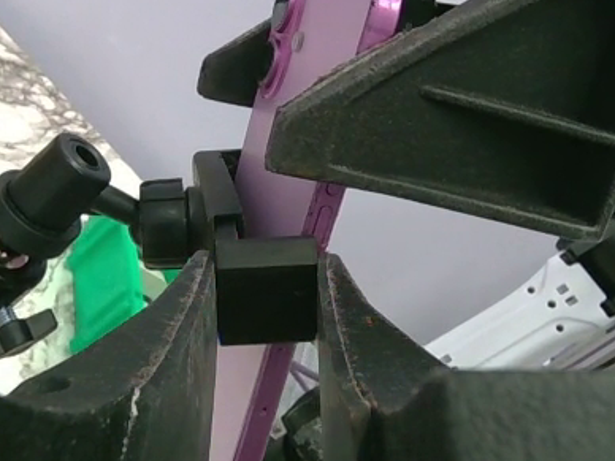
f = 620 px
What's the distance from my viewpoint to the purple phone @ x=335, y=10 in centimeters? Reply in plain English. The camera sees the purple phone @ x=335, y=10 at a depth of 15 centimetres.
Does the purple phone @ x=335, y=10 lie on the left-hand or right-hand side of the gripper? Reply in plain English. The lateral correction needed for the purple phone @ x=335, y=10 is to the right.
